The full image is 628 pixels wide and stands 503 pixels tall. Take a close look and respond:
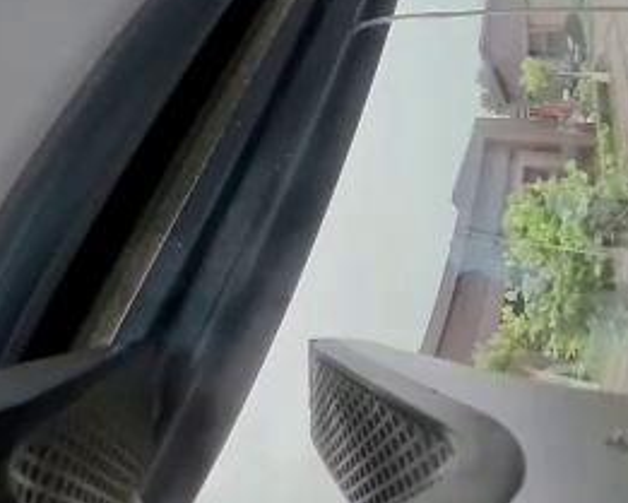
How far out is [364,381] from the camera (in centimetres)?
10.1

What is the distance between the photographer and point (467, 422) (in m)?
0.077

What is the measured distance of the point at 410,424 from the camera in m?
0.087

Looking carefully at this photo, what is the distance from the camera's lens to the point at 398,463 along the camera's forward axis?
0.303 ft

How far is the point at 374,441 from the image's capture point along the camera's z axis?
100 mm

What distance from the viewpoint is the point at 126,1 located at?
0.193 metres

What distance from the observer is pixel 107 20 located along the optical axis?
0.186 m
